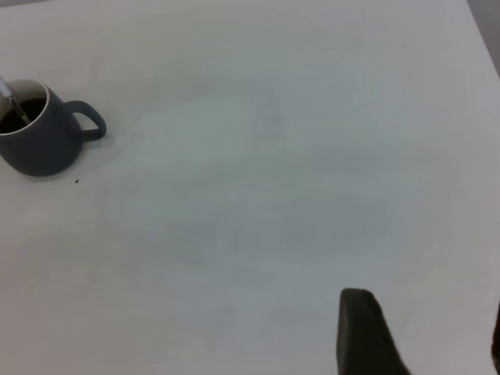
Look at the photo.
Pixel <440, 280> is 0 millimeters above the work surface.
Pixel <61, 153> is 23 millimeters above the work surface.
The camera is 469 millimeters above the work surface.
